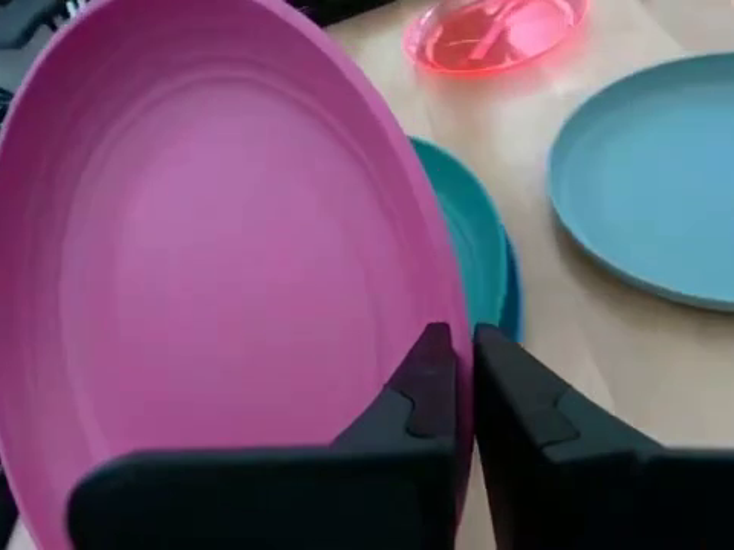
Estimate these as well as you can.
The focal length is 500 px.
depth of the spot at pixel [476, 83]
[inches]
The depth is 15.2 in.
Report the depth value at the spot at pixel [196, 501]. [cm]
Close to 3.6 cm.
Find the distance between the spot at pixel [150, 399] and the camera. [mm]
Close to 160 mm.
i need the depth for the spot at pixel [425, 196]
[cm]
It's about 9.0 cm away.
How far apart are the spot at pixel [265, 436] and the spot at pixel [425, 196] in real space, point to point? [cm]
About 8.4 cm apart.
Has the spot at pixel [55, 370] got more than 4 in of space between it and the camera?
yes
